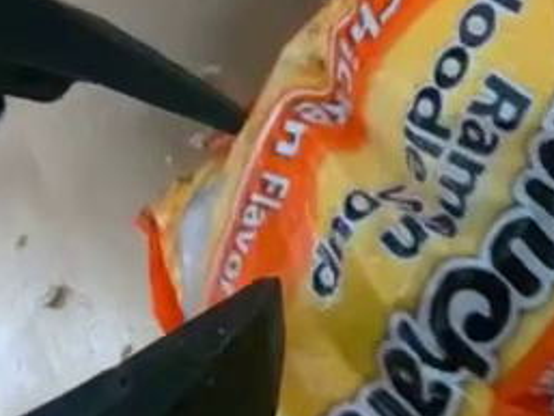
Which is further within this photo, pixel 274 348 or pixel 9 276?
pixel 9 276

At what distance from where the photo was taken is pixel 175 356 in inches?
3.14

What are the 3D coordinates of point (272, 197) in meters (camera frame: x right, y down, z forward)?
(0.000, -0.002, 0.123)

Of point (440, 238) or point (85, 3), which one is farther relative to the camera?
point (85, 3)

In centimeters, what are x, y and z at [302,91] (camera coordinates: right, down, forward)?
(0.5, -2.1, 12.8)

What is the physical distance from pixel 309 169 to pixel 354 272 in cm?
2.2

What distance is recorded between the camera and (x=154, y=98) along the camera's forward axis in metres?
0.176

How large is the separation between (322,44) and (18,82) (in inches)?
3.54

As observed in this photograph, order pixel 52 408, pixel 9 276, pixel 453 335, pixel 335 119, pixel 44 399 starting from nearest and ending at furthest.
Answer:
pixel 52 408, pixel 453 335, pixel 335 119, pixel 44 399, pixel 9 276

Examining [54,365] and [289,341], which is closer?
[289,341]

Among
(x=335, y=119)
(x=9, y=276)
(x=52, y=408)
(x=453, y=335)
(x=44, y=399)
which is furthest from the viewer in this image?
(x=9, y=276)

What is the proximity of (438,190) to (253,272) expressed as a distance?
3.9 cm

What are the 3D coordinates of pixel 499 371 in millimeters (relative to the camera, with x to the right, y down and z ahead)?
(30, 22, 91)

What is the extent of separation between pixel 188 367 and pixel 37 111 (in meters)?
0.213

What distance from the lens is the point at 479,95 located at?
0.092m

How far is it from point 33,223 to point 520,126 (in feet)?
0.647

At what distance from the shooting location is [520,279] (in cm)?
8.9

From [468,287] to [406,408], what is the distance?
0.76 inches

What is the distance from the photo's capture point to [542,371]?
90mm

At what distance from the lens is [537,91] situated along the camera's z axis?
0.087m

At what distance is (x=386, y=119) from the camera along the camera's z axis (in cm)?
10.4

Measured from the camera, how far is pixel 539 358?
0.292 ft

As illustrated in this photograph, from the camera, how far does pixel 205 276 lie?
13.7 cm
